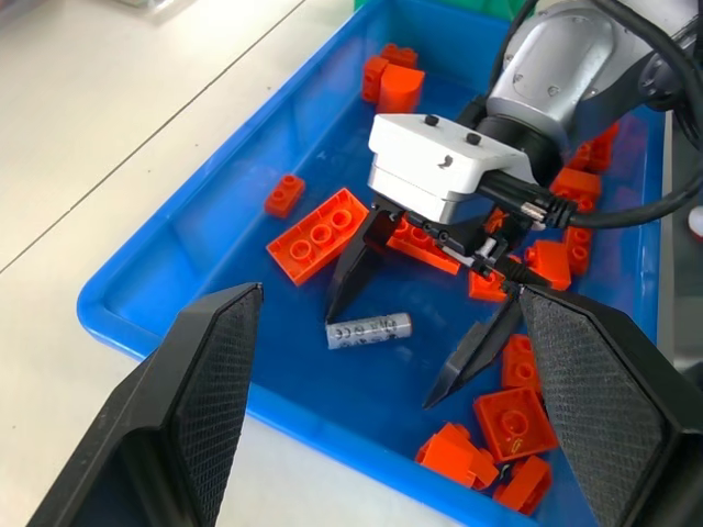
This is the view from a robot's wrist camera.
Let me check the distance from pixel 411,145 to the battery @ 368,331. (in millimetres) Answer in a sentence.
From pixel 411,145 to the battery @ 368,331 it is 105 mm.
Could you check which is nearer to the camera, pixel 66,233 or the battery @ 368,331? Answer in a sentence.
Weighing pixel 66,233 against the battery @ 368,331 for camera distance, the nearer is the battery @ 368,331.
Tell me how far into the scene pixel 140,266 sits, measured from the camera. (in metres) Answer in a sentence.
Seen from the camera, pixel 140,266 lies at a depth of 0.196 m.
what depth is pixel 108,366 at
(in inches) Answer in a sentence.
Pixel 108,366 sits 8.7 in from the camera.
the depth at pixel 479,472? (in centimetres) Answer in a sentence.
Relative to the camera, pixel 479,472 sits at a depth of 18.5 cm.
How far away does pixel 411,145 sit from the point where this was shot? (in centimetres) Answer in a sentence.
From the viewpoint of this photo, pixel 411,145 is 15.7 cm away.
